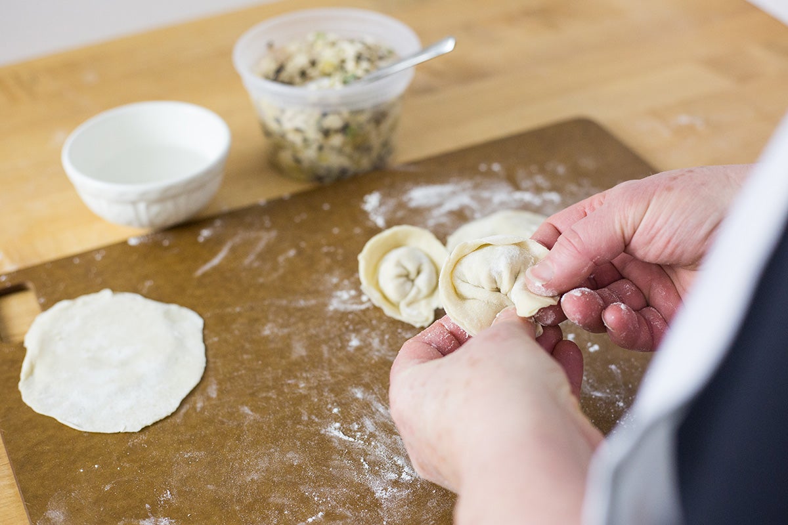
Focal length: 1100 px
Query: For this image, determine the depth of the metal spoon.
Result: approx. 64.8cm
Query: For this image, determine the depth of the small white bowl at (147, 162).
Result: approx. 66.2cm
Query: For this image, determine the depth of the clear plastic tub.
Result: approx. 63.9cm
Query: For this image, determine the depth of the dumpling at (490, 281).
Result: approx. 53.2cm
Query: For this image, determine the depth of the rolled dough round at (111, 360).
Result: approx. 57.0cm
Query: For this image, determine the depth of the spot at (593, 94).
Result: approx. 74.9cm
